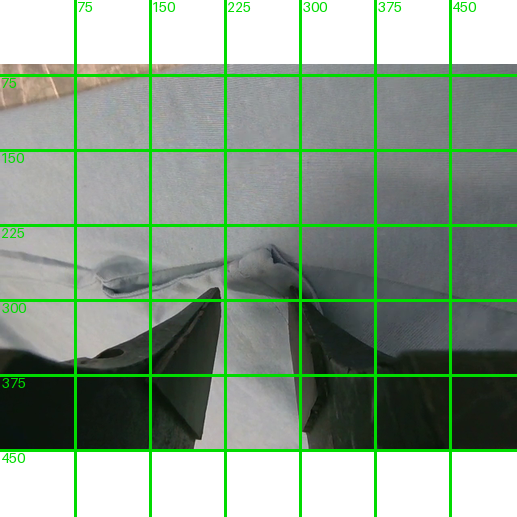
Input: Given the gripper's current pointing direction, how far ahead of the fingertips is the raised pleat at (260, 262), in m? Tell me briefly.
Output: Looks like 0.015 metres.
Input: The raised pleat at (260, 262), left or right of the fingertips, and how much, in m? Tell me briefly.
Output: Approximately 0.003 metres to the right.
